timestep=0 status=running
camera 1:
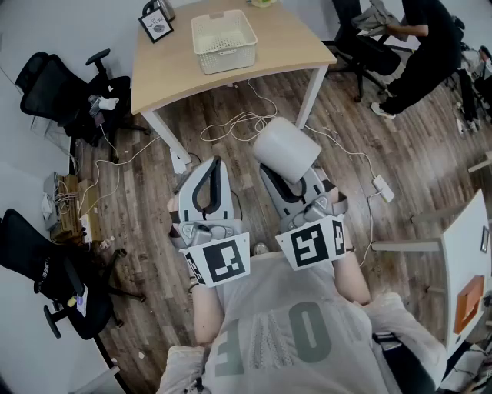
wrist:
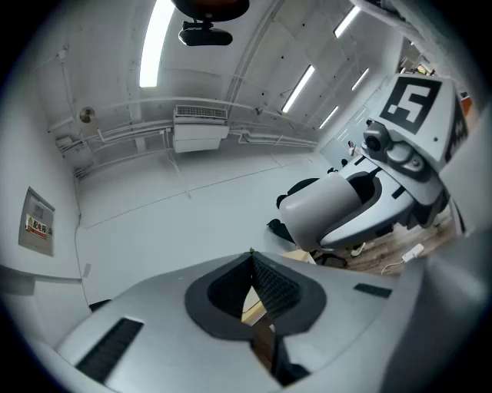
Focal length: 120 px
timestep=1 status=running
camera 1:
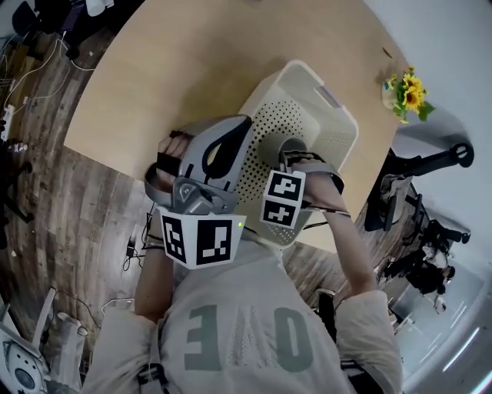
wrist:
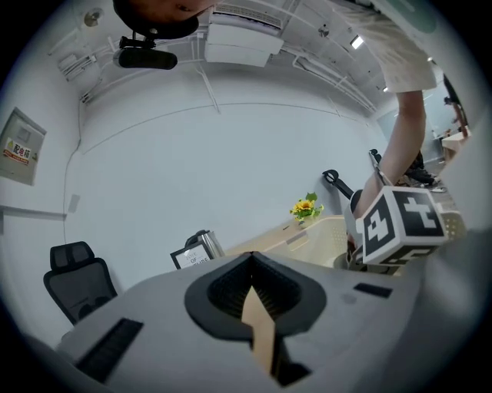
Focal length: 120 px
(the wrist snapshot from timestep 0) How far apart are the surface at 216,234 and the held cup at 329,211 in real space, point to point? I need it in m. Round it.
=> 1.6
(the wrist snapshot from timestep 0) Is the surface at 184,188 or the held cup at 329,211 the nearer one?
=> held cup at 329,211
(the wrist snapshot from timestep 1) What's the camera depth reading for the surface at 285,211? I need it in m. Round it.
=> 1.0
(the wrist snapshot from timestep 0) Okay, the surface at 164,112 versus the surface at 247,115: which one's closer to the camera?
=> surface at 164,112
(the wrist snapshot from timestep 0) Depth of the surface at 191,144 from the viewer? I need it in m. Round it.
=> 1.8
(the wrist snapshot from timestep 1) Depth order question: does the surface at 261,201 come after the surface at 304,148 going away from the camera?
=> no
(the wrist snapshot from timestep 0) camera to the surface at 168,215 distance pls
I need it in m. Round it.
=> 1.4
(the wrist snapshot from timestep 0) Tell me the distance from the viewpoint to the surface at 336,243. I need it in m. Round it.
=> 0.1
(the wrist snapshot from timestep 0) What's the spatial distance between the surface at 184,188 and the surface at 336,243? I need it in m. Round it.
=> 1.9
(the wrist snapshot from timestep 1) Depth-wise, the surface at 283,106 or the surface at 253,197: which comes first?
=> surface at 253,197
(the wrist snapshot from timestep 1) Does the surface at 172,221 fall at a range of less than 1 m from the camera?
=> yes
